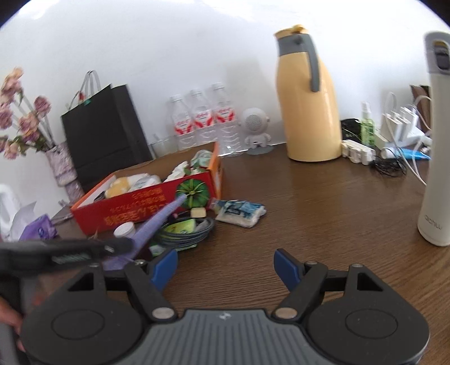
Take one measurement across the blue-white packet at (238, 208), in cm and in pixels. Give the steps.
Real span ≈ 3.9 cm
Endpoints: (235, 225), (241, 200)
Span in the image = √((241 - 235)² + (225 - 200)²) = 26 px
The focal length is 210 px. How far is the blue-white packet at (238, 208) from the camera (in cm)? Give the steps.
Distance = focal length · real span / span in the image = 210 · 3.9 / 26 = 31.5 cm
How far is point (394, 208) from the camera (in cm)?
23.0
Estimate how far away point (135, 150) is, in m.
0.554
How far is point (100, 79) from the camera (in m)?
0.523
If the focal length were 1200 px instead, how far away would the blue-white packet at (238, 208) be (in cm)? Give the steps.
Distance = focal length · real span / span in the image = 1200 · 3.9 / 26 = 180.0 cm
